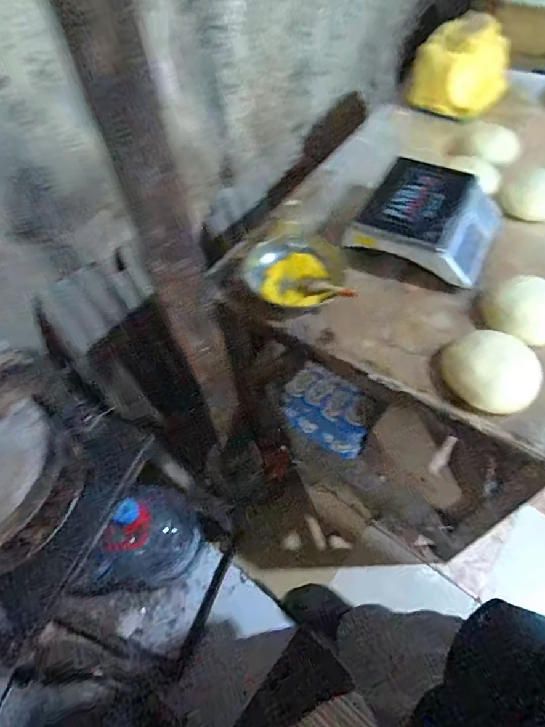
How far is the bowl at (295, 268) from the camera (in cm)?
104.3
